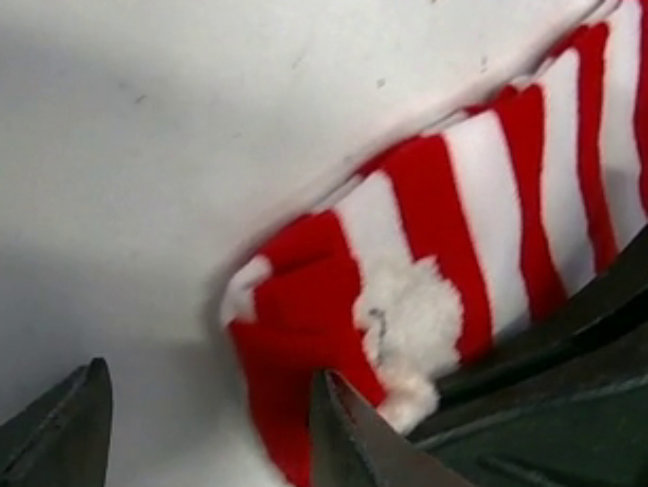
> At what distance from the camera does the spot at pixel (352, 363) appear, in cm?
About 17.5 cm.
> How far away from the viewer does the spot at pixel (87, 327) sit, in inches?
It's roughly 5.6 in from the lens.
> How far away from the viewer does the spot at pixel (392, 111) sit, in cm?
The camera is 18.3 cm from the spot at pixel (392, 111).
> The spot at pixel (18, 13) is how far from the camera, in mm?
Depth: 120 mm.
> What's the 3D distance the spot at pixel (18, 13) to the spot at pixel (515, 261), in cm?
Roughly 13.6 cm.
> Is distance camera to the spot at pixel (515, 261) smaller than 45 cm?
Yes.
